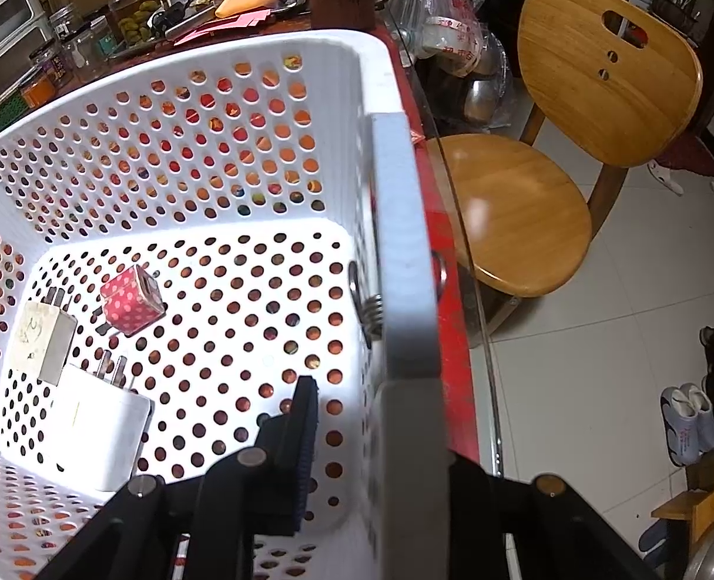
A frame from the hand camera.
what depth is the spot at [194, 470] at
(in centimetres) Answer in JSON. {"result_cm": 15.4}
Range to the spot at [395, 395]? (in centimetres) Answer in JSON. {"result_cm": 6.2}
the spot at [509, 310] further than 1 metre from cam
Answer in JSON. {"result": false}
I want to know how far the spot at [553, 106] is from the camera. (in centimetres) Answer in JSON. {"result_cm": 63.0}
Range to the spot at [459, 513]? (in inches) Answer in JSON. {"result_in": 2.4}
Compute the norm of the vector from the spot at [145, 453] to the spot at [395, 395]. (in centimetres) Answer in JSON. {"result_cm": 16.8}
